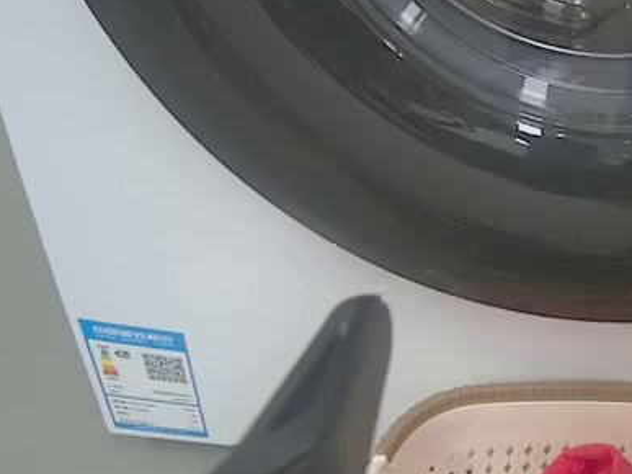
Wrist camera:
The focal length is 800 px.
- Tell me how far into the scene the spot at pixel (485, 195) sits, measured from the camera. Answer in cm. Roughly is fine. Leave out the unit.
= 40
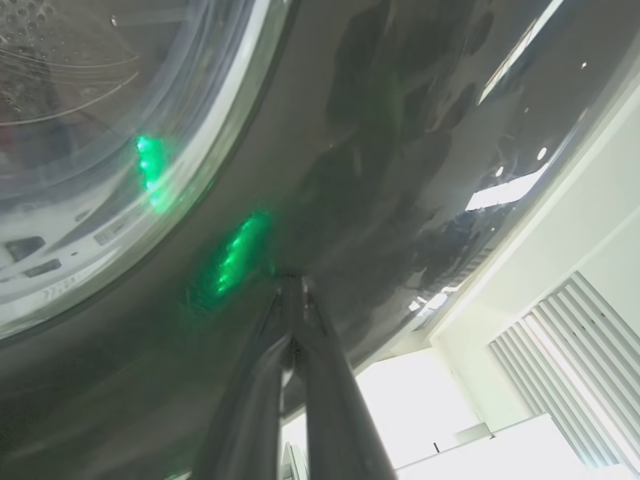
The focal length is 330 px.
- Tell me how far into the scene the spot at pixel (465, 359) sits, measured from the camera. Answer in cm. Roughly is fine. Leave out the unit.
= 281
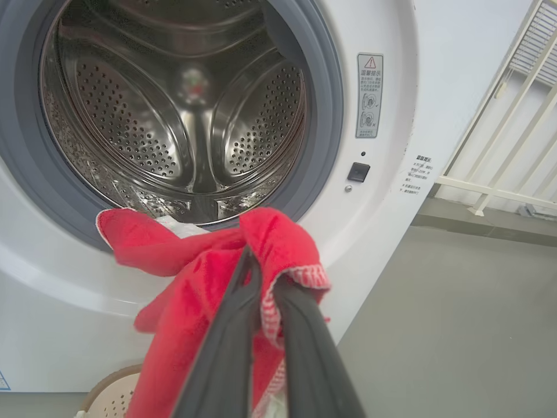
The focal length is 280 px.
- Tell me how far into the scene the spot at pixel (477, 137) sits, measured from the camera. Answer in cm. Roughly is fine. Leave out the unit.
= 159
